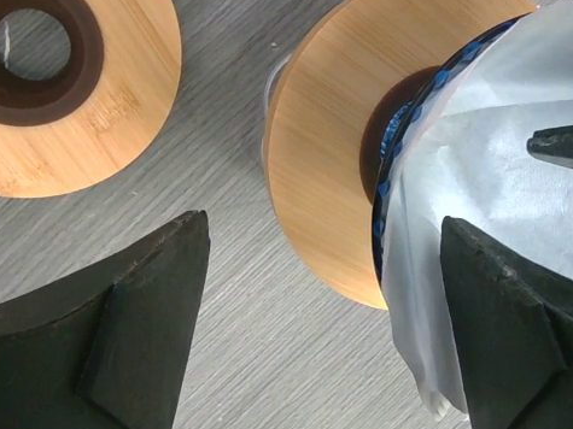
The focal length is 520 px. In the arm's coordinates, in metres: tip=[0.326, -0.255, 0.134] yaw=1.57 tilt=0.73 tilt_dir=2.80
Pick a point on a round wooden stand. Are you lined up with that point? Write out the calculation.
Round wooden stand: at (404, 24)
Where the gripper would land if it went straight down: (305, 204)
Gap right in the image ~ 0.033 m
Gap up in the image ~ 0.057 m
Image right, in the arm's axes = (cos(yaw), sin(yaw)) = (cos(1.57), sin(1.57)) = (0.001, 1.000)
Image up, in the arm's axes = (-sin(yaw), cos(yaw)) = (-1.000, 0.001)
Move = gap right * image right + gap up * image up = 0.033 * (0.001, 1.000) + 0.057 * (-1.000, 0.001) = (-0.057, 0.033) m
New position = tip + move = (0.326, -0.255) + (-0.057, 0.033) = (0.269, -0.222) m
Length of the move = sqrt((-0.057)**2 + 0.033**2) = 0.066 m
Lined up (within 0.02 m)? 0.066 >= 0.02, so no
